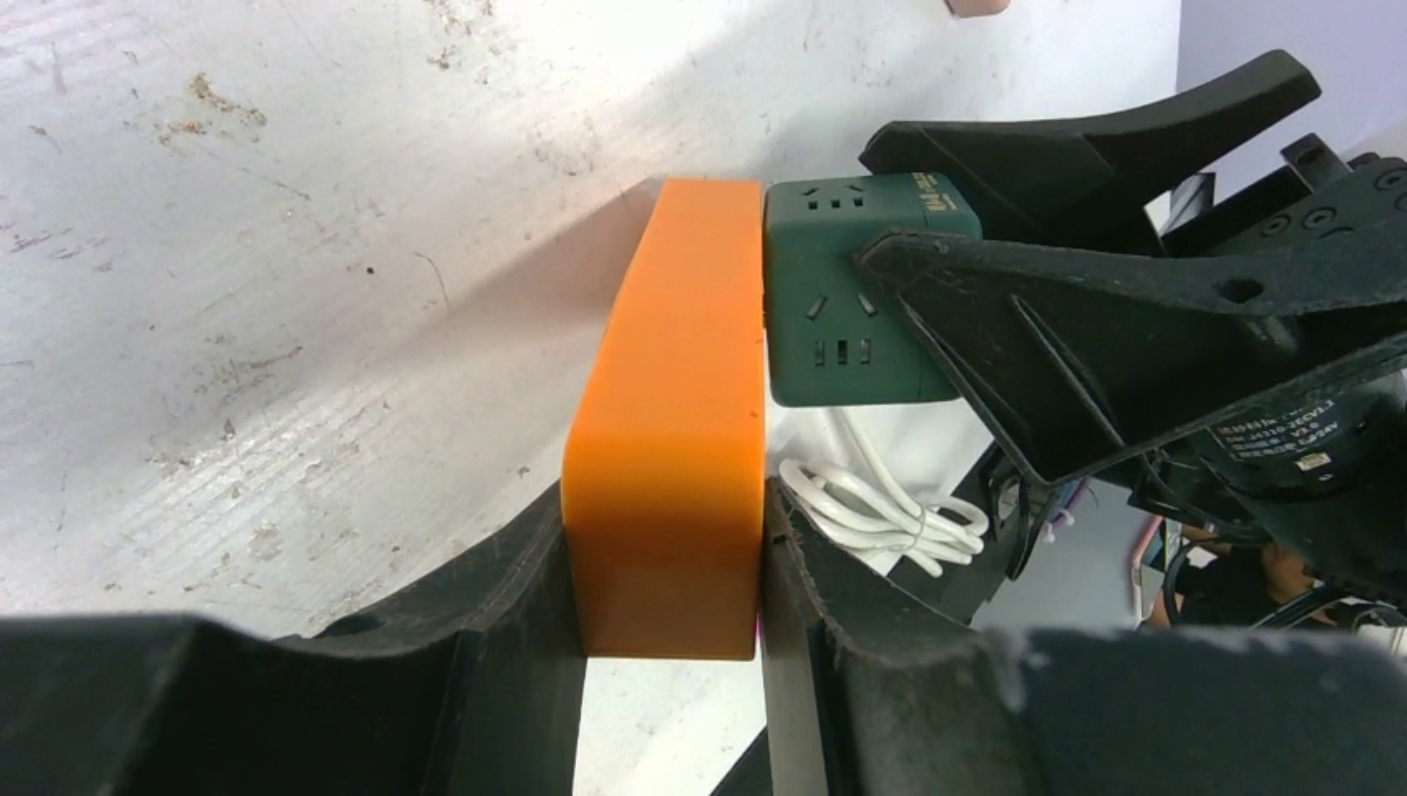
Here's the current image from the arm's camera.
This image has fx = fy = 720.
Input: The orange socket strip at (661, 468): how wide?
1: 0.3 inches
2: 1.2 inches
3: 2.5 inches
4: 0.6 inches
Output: 2
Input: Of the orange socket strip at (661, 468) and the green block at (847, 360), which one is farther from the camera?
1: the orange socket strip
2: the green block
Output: 2
